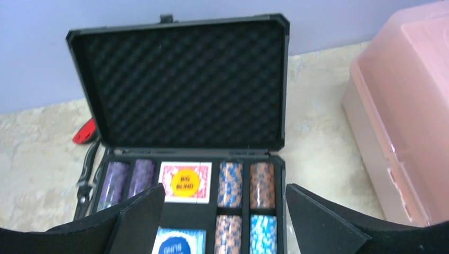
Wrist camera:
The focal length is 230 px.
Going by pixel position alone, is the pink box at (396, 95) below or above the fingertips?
The pink box at (396, 95) appears above the fingertips in the image.
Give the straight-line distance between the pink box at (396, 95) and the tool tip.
Estimated at 26.2 centimetres.
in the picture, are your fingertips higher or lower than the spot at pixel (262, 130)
In the picture, the fingertips appear lower than the spot at pixel (262, 130).
